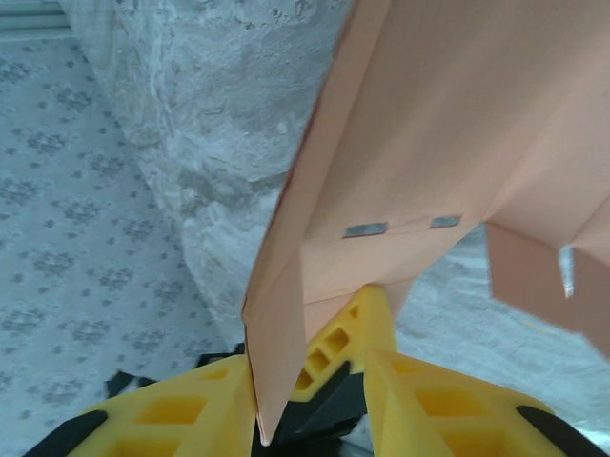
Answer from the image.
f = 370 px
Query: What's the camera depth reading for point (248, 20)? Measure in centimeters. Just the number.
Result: 29.0
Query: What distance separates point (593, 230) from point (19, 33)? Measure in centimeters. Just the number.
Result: 74.5
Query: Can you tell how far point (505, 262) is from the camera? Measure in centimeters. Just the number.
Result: 15.6
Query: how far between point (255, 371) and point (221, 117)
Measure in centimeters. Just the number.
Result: 32.0
